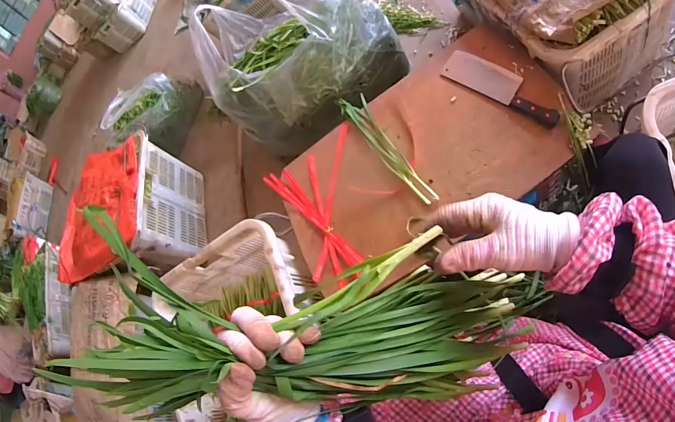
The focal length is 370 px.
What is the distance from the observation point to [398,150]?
0.709 meters

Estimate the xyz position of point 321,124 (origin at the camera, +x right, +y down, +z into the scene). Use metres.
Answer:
(-0.046, -0.234, 0.987)

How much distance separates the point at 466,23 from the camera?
1.070 meters

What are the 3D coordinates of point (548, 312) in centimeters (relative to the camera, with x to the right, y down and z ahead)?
(100.8, 54.3, 155.8)

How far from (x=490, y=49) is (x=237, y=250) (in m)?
0.734

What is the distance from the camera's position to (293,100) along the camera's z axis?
37.68 inches

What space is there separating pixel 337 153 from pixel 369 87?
281mm

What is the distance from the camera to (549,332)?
45.6 centimetres

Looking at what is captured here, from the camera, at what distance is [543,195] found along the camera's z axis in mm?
691

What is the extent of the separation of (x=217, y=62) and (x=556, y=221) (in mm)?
1014

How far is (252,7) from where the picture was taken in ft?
4.284

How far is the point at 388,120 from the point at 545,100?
323 mm

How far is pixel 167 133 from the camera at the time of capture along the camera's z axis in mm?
1436

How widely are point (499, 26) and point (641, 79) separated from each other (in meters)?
0.470

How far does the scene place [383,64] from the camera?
3.070 ft

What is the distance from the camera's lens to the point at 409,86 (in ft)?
2.442

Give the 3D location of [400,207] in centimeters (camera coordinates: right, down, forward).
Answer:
(11.8, -0.6, 69.3)

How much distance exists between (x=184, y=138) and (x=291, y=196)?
104.4 cm

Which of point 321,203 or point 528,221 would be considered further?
point 321,203
